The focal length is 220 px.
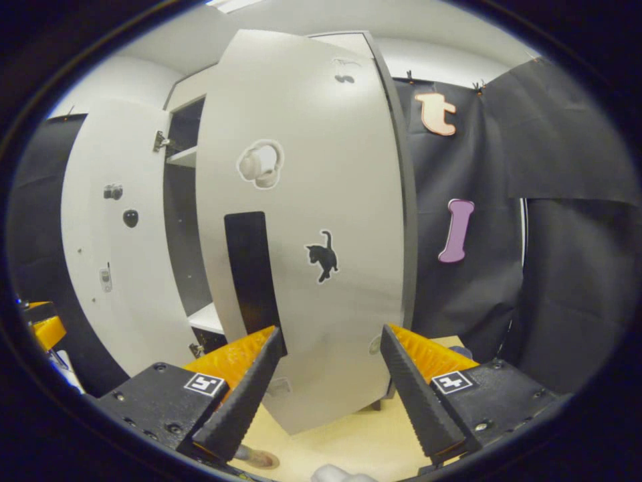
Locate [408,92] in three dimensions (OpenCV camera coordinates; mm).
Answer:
(399, -790, 699)

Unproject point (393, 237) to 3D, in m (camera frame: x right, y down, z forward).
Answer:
(0.101, -0.005, 0.285)

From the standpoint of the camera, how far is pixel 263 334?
13.6 centimetres

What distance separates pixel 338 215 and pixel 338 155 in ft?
0.28

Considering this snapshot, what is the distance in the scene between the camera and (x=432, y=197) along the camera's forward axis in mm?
764

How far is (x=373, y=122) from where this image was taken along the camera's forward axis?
0.25 meters

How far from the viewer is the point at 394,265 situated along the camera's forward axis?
291mm

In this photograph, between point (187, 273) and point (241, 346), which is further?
point (187, 273)

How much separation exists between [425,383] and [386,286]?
0.754 ft

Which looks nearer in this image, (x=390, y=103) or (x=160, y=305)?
(x=390, y=103)

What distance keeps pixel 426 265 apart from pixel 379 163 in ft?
2.27

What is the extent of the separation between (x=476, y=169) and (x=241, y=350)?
3.358 feet

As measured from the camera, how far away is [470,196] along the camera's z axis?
2.366 ft

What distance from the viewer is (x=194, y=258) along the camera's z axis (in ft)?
1.61

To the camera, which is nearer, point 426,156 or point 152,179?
point 152,179

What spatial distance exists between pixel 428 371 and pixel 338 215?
21.2 centimetres

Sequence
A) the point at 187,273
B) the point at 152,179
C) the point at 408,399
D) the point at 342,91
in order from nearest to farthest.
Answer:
the point at 408,399
the point at 342,91
the point at 152,179
the point at 187,273

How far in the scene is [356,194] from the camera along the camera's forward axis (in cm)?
26.0

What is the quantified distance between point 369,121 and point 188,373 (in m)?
0.34

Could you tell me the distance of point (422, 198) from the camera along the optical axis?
77.4 cm

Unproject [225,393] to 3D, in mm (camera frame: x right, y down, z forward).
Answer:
(-42, 74, 61)

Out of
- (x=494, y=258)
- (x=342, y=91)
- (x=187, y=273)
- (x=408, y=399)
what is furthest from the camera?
(x=494, y=258)

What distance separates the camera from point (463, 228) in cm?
74.9
